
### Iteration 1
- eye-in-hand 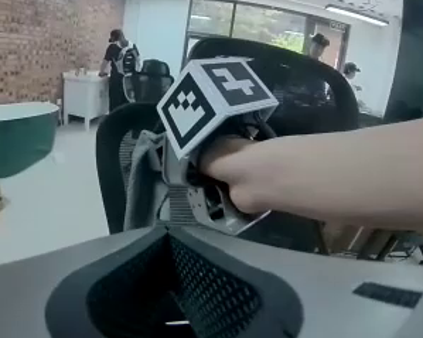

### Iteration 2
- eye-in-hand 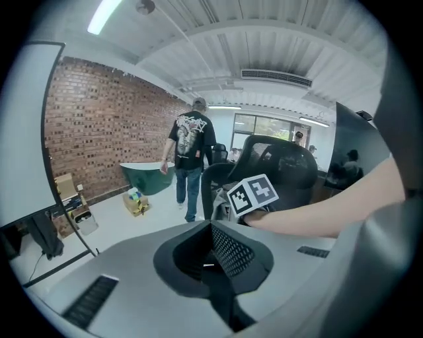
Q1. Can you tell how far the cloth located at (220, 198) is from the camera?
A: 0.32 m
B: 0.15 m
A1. A

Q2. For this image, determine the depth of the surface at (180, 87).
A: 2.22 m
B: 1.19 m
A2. A

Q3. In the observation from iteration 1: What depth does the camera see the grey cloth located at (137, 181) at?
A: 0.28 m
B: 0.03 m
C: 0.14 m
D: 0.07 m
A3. A

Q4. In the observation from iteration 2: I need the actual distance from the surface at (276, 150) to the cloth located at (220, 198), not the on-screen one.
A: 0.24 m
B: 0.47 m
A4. A

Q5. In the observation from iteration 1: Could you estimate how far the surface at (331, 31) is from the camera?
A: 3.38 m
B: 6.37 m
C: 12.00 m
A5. A

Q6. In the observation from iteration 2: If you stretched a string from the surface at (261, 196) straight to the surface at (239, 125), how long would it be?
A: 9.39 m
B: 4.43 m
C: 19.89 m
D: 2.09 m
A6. B

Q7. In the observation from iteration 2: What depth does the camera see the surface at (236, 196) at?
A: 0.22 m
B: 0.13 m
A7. A

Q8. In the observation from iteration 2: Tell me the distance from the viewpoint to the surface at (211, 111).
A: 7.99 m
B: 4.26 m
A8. B

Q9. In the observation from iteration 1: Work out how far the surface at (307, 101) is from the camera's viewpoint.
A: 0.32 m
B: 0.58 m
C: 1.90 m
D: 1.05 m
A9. A

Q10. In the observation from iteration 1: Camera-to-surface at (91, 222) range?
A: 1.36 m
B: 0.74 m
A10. A

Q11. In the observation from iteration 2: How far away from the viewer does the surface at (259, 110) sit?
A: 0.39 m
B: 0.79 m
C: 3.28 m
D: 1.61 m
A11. C

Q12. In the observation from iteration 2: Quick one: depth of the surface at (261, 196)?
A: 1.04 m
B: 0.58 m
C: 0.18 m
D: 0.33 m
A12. C

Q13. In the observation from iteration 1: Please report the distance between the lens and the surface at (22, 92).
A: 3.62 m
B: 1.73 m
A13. B

